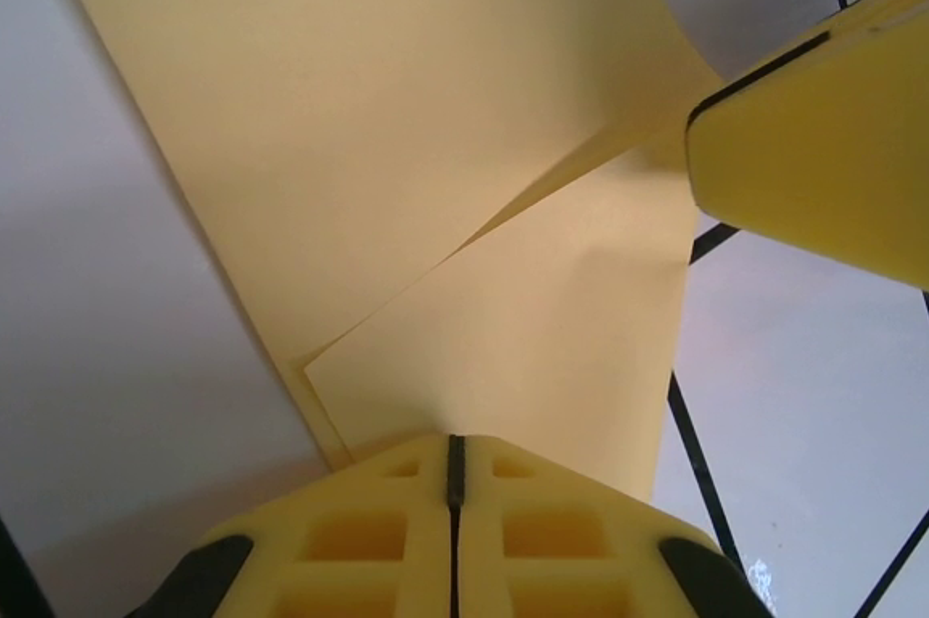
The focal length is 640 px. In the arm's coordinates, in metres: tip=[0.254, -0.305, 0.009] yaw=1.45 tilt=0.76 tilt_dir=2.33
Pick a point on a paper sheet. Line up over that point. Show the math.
Paper sheet: pixel (361, 42)
Where the gripper would land: (445, 463)
Error right in the picture: about -0.015 m
Error up in the picture: about 0.063 m
Picture right, in the arm's axes = (cos(yaw), sin(yaw)) = (cos(1.45), sin(1.45)) = (0.121, 0.993)
Picture up, in the arm's axes = (-sin(yaw), cos(yaw)) = (-0.993, 0.121)
Move = error right * picture right + error up * picture up = -0.015 * (0.121, 0.993) + 0.063 * (-0.993, 0.121) = (-0.064, -0.007) m
New position = tip + move = (0.254, -0.305) + (-0.064, -0.007) = (0.190, -0.312) m
Length of the move = sqrt((-0.064)^2 + (-0.007)^2) = 0.064 m
Lined up before the move (within 0.02 m)? 0.064 >= 0.02, so no
